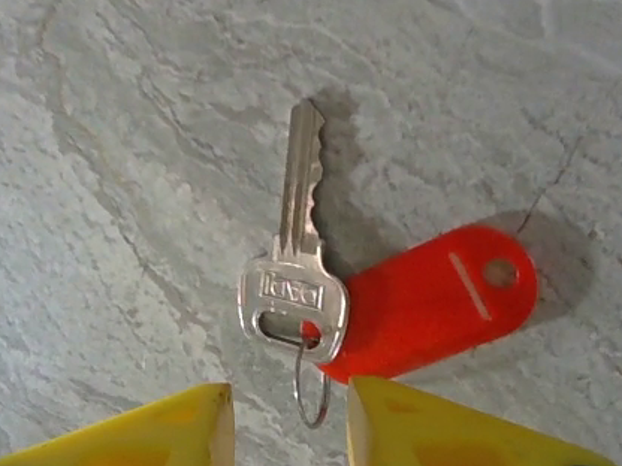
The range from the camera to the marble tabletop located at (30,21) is 13.0 cm.
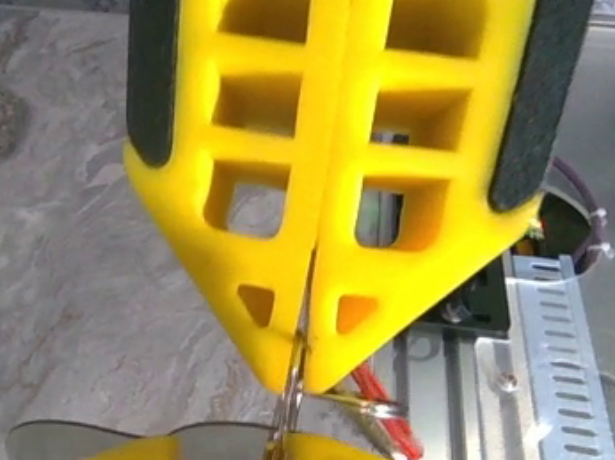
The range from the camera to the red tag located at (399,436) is 38.7 cm.
